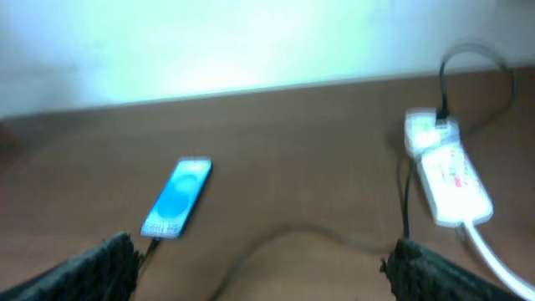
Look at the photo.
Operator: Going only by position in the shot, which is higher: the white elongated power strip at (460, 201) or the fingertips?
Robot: the white elongated power strip at (460, 201)
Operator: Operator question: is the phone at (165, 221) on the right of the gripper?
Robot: no
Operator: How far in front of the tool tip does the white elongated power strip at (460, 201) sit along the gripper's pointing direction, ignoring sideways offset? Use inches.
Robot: 8.3
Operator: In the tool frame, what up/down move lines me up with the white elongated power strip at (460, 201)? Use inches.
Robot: 5.1 down
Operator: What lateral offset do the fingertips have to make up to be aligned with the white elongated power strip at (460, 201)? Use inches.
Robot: 9.6 right
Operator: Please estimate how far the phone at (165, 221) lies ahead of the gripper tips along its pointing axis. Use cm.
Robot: 27.0
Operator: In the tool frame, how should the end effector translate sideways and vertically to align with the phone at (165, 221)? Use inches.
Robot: 6.3 left; 8.3 down
